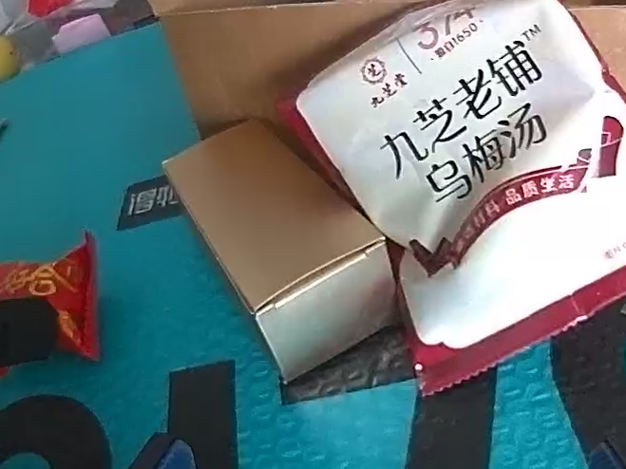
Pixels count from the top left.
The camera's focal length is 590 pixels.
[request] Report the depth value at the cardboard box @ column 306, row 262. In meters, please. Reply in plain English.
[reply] The depth of the cardboard box @ column 306, row 262 is 0.167 meters.
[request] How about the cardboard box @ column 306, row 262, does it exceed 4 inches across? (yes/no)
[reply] No.
